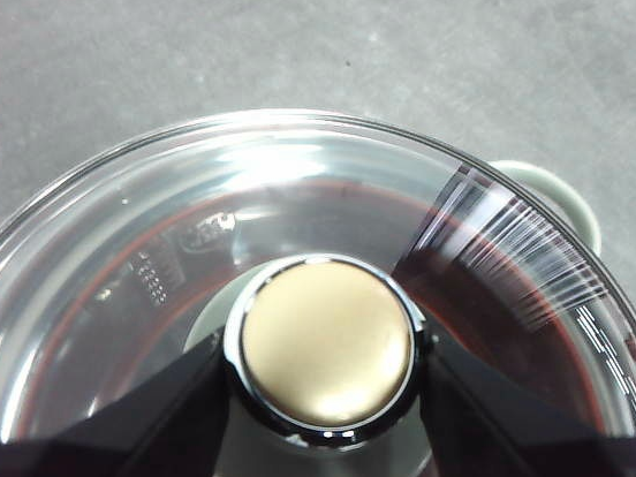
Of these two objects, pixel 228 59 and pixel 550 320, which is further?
pixel 228 59

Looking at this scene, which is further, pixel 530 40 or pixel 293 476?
pixel 530 40

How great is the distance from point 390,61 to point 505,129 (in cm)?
11.6

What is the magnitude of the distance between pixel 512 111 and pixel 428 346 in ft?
1.224

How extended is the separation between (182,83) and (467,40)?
258mm

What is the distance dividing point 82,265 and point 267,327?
118 mm

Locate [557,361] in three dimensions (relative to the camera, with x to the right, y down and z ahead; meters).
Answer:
(0.096, 0.049, 0.210)

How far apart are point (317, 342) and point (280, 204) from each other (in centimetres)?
12.3

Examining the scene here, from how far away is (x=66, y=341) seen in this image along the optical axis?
19.8 centimetres

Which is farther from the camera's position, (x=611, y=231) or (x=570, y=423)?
(x=611, y=231)

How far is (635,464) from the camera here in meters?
0.054

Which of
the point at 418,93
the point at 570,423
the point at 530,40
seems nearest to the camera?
the point at 570,423

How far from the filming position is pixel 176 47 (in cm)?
45.0

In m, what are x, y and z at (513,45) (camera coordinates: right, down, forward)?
(0.179, -0.177, 0.478)

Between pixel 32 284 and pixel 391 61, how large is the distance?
0.359 meters

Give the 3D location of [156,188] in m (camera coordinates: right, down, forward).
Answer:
(-0.067, -0.021, 0.219)

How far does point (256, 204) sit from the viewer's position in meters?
0.230

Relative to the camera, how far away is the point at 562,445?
6.7 cm

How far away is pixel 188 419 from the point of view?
93mm

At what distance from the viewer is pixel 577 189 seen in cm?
40.1

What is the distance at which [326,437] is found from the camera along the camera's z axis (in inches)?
4.26

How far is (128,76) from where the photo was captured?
430 mm

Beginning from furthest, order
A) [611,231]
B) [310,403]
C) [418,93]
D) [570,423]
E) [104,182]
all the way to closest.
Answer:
[418,93]
[611,231]
[104,182]
[310,403]
[570,423]
